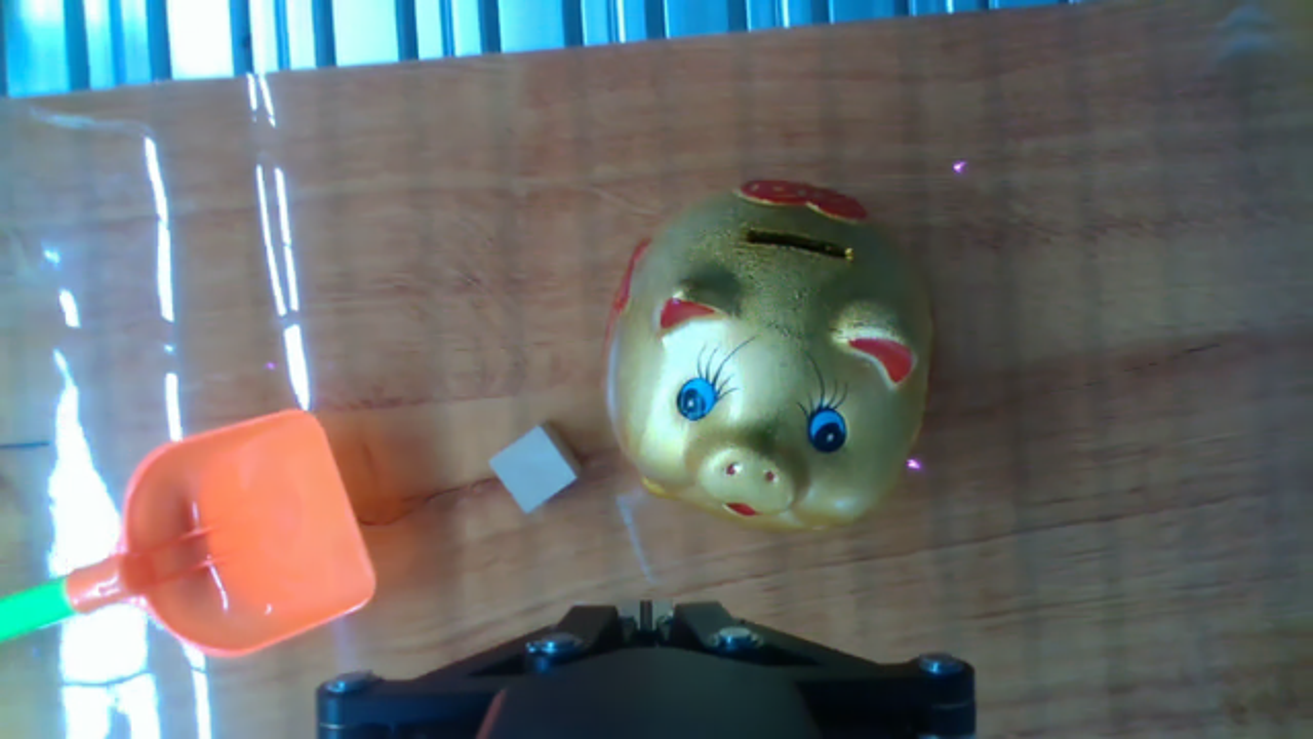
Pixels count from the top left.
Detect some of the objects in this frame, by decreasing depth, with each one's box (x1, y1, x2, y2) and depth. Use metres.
orange toy shovel: [0, 411, 375, 657], 0.440 m
small wooden cube: [490, 425, 579, 513], 0.424 m
gold piggy bank: [605, 181, 931, 530], 0.308 m

